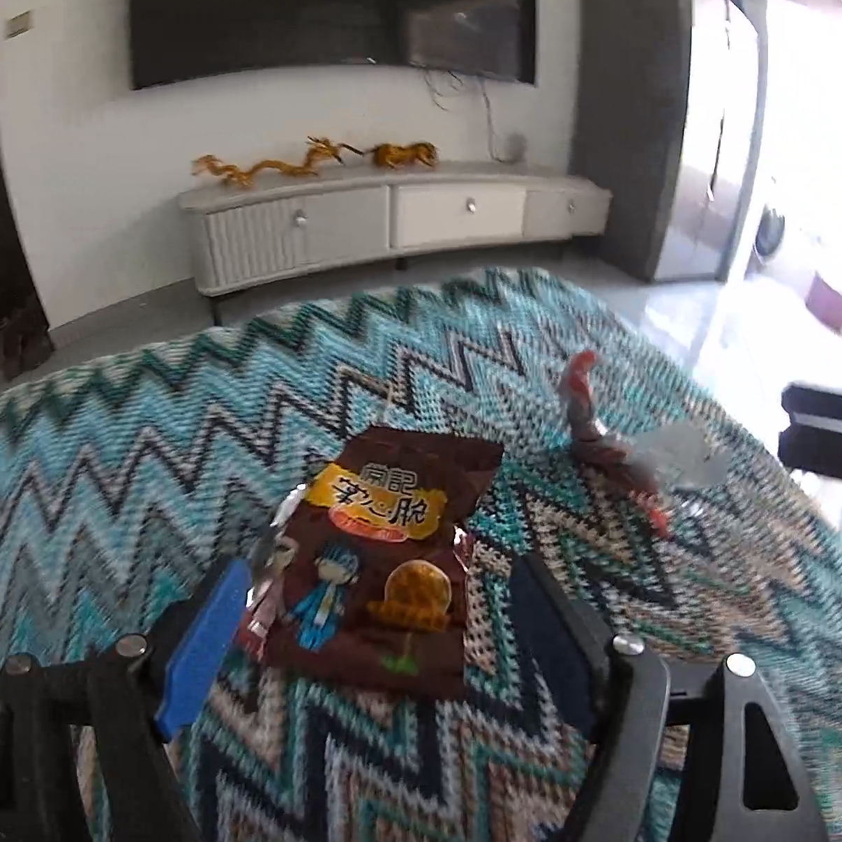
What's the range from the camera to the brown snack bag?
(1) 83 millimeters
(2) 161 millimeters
2

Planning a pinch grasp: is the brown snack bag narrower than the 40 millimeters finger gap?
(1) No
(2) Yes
1

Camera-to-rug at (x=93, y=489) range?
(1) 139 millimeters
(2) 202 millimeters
2

